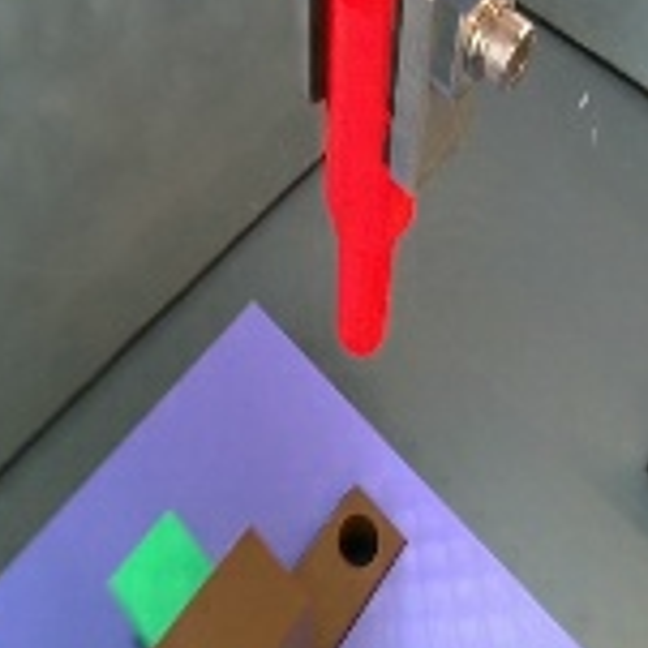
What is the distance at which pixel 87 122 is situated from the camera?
412 millimetres

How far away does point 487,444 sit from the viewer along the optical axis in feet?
1.336

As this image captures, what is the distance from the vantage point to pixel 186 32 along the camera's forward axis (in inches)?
17.43

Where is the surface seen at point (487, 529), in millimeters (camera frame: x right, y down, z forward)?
(92, 86, 384)

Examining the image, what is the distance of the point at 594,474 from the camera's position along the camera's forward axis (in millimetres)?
397

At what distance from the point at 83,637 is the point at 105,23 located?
0.270 m

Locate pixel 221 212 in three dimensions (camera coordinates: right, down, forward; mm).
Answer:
(-71, -58, 463)

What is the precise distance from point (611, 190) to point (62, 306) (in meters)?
0.390

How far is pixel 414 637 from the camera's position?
307 mm

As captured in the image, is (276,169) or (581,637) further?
(276,169)

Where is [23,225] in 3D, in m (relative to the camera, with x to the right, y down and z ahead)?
(-0.178, -0.044, 0.397)

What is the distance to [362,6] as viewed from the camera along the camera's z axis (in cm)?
12.7

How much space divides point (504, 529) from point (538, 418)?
0.198 feet

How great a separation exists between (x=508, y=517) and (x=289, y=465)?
13.3 centimetres

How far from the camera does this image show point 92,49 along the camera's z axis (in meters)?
0.411

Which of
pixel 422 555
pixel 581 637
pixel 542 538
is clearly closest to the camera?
pixel 422 555

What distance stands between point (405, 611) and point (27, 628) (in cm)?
16.9

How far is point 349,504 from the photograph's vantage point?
1.062 feet

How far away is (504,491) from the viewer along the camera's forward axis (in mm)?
394

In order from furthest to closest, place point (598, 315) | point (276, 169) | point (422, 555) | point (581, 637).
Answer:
point (276, 169) → point (598, 315) → point (581, 637) → point (422, 555)

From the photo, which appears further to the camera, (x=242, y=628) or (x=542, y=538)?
(x=542, y=538)

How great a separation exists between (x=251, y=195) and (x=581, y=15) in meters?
0.316

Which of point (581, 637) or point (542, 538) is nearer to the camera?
point (581, 637)
